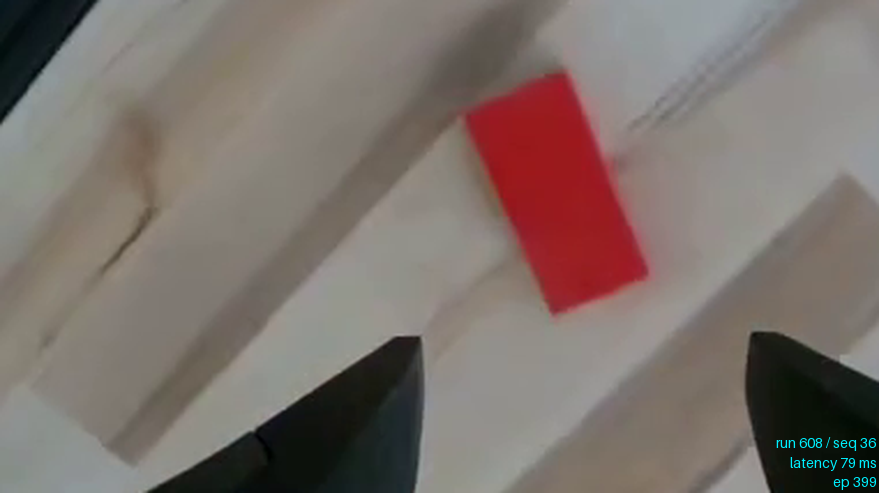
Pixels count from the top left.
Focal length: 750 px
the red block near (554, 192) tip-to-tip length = 6.1cm
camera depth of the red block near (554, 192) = 20.2cm
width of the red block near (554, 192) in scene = 3.1cm
